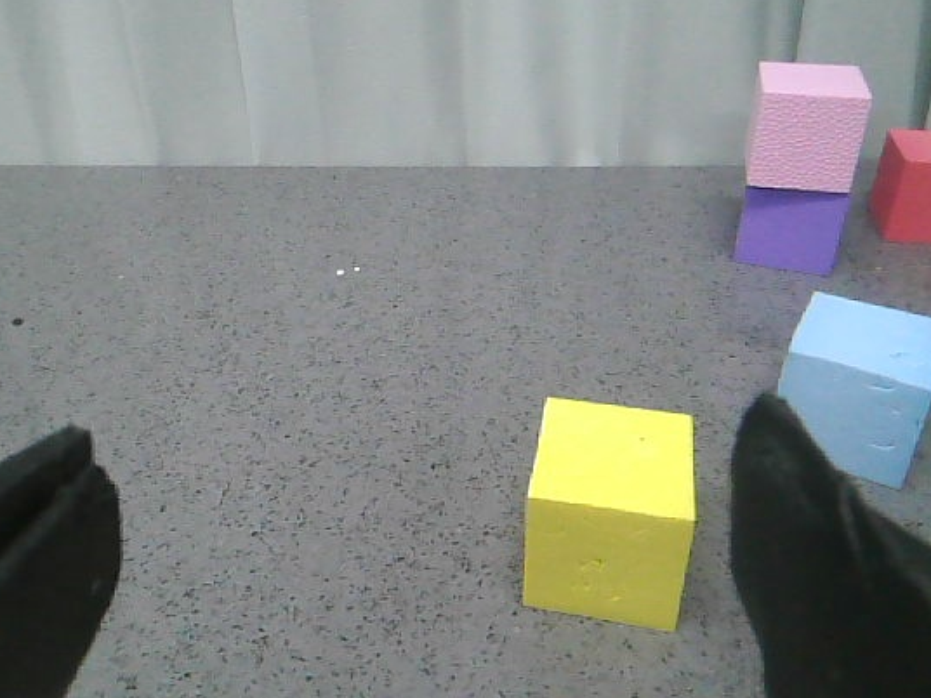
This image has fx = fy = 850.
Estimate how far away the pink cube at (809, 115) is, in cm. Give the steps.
Real size ~ 7.8 cm
Edge pixels: (804, 190), (813, 65)
Apparent size = sqrt((813 - 804)**2 + (190 - 65)**2) = 125 px
Depth = focal length * real size / apparent size = 850 * 7.8 / 125 = 53.0 cm
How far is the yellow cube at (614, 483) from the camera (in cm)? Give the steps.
Real size ~ 8.3 cm
Edge pixels: (595, 617), (625, 408)
Apparent size = sqrt((625 - 595)**2 + (617 - 408)**2) = 211 px
Depth = focal length * real size / apparent size = 850 * 8.3 / 211 = 33.4 cm
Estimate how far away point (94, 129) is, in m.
0.737
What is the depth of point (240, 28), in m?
0.679
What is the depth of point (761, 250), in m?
0.564
